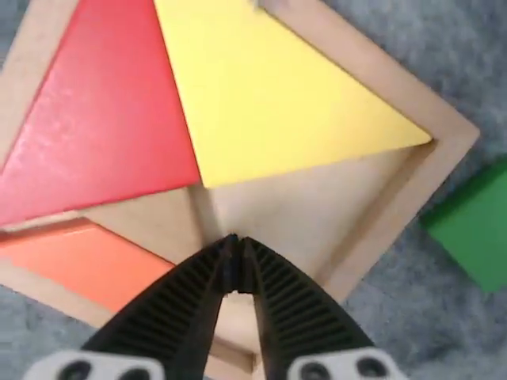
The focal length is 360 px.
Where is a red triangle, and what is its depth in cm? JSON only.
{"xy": [103, 138], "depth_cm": 10.5}
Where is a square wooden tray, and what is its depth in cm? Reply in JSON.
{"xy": [333, 217], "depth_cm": 12.3}
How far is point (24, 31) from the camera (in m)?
0.095
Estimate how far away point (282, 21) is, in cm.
9.6
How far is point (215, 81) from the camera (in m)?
0.100
